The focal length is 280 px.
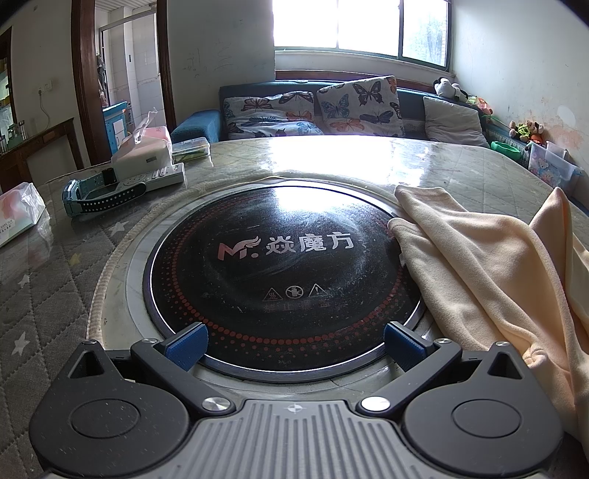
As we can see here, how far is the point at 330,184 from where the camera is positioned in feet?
1.032

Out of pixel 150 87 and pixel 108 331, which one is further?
pixel 150 87

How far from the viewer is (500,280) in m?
0.164

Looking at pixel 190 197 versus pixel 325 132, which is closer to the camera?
pixel 190 197

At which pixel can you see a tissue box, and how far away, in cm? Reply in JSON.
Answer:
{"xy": [141, 153], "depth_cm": 30.7}

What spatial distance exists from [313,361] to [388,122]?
1988 millimetres

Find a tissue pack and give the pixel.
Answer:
(18,212)

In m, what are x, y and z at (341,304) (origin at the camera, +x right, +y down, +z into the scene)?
(0.030, 0.030, 0.175)

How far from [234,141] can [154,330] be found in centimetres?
40.8

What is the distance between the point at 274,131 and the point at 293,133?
0.367ft

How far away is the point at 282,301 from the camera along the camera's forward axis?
177 mm

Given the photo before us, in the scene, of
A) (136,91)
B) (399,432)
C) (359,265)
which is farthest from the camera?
(136,91)

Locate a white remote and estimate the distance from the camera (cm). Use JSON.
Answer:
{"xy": [154, 181], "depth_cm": 30.0}

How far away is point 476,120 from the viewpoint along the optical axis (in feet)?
5.646

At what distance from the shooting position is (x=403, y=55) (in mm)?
2161

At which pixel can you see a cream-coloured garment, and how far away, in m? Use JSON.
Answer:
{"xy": [489, 268], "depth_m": 0.177}

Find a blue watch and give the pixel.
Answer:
(96,193)

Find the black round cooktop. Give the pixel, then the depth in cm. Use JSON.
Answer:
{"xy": [279, 272], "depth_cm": 19.8}

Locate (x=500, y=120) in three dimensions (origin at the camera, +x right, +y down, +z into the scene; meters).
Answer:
(1.944, -1.314, 1.781)

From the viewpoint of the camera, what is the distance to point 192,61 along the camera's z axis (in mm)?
1469

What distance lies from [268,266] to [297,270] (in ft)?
0.074

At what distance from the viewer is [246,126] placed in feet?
4.928

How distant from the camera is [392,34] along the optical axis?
6.575 ft
